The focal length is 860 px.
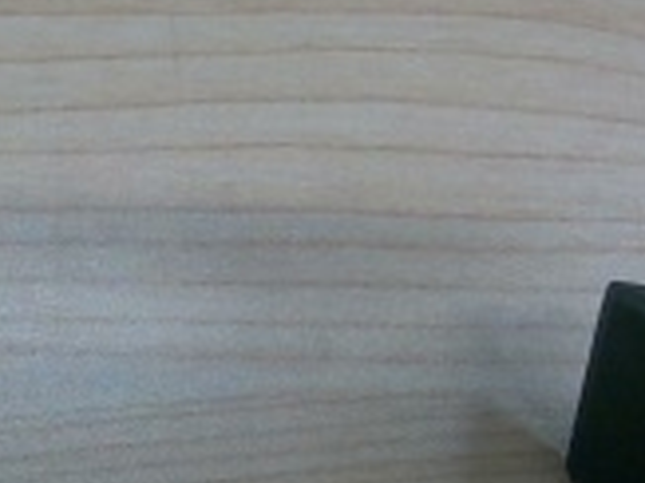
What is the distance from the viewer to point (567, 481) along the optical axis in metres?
0.11

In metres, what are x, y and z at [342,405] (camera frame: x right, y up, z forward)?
(0.002, -0.020, 0.105)

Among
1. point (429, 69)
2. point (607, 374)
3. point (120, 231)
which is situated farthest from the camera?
point (429, 69)

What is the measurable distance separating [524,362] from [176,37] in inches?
2.60

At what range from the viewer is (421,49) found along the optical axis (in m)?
0.14

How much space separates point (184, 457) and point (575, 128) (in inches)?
2.90

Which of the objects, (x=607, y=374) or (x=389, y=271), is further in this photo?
(x=389, y=271)

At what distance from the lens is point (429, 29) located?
137 mm

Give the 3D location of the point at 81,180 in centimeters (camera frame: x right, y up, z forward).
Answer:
(-3.2, 0.8, 11.3)

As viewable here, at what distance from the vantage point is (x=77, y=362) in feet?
0.33

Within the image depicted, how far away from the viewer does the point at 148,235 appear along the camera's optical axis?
11.1 cm

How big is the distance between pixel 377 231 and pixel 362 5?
0.130 ft

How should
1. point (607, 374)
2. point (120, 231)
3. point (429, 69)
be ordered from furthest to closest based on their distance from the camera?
point (429, 69) > point (120, 231) > point (607, 374)

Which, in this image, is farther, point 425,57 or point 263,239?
point 425,57

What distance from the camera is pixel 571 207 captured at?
126mm

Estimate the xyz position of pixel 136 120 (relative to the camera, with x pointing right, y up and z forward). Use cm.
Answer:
(-2.6, 1.7, 11.9)

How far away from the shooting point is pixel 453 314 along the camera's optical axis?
0.11m

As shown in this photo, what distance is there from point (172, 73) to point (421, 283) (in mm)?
46

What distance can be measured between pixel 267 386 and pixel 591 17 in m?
0.08

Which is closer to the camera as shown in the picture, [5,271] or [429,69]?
[5,271]

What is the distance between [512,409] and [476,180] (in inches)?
1.28

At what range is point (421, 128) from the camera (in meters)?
0.13

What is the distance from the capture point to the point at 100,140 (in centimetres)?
11.6
